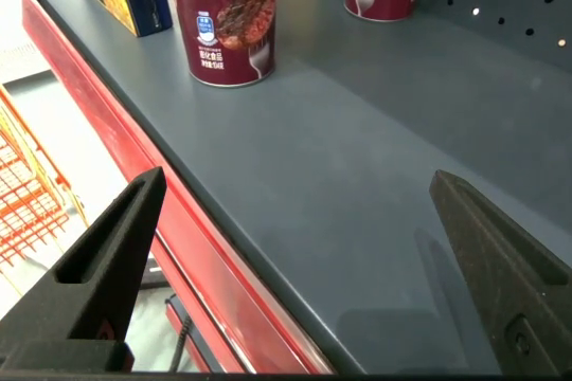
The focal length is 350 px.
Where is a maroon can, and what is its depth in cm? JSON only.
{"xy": [227, 25], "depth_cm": 22.8}
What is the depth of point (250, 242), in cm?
17.7
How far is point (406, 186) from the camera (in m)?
0.20
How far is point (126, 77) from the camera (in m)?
0.27
